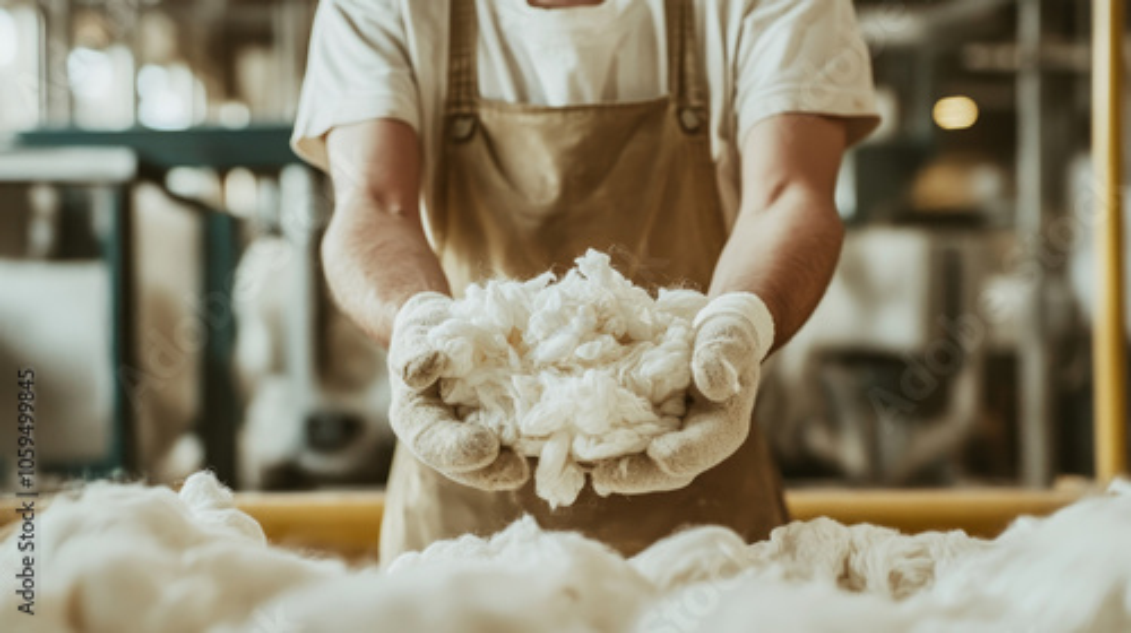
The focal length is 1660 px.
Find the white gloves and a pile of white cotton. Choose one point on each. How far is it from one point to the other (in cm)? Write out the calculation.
White gloves: at (711, 401), depth ≈ 133.9 cm
Pile of white cotton: at (571, 367), depth ≈ 132.5 cm
Difference in the image plane ≈ 11.7 cm
Depth difference = 133.9 − 132.5 = 1.4 cm
Straight-line distance = √(difference in the image plane² + depth difference²) = √(11.7² + 1.4²) = 11.8 cm
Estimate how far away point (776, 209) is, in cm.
163.9
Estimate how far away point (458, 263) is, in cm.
181.5
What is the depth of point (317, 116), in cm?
174.3
